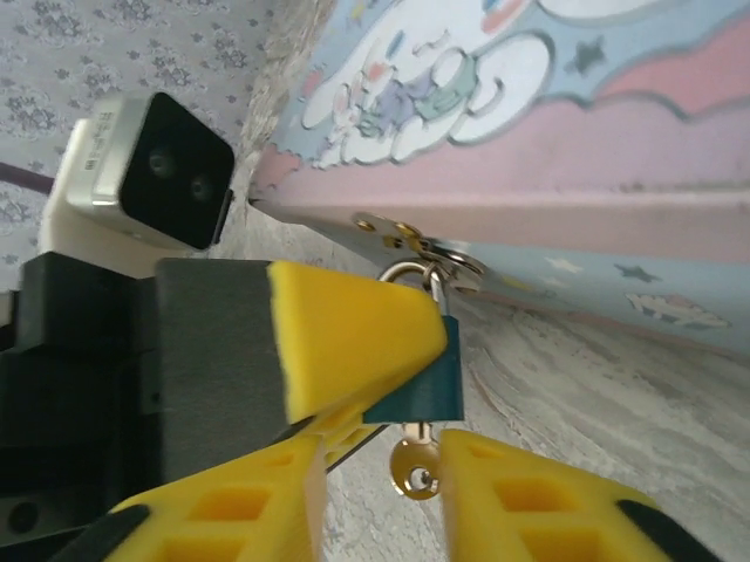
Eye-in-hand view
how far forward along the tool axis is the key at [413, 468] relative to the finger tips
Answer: I'd say 0.7 centimeters.
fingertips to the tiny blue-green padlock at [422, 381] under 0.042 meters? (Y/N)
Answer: Y.
